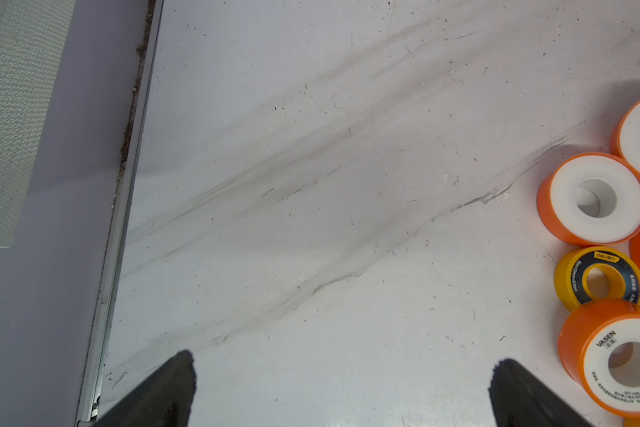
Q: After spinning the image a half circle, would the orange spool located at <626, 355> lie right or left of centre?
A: left
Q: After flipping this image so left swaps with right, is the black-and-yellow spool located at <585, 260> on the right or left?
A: left
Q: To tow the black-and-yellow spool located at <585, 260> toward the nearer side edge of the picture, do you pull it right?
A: yes
